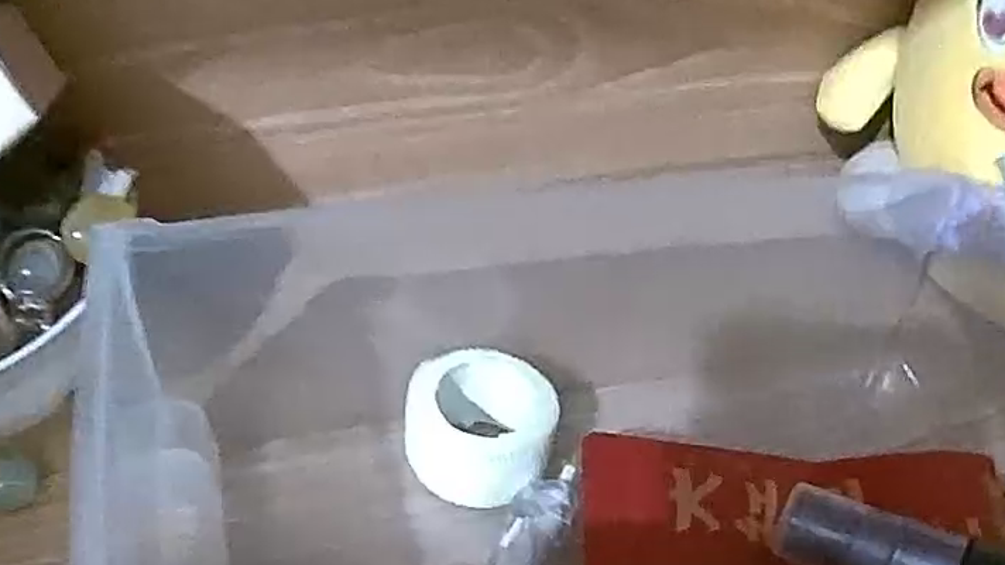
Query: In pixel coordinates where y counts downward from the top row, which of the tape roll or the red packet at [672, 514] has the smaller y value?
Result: the tape roll
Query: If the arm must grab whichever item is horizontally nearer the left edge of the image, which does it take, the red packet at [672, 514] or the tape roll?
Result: the tape roll
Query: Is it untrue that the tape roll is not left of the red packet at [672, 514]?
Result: yes
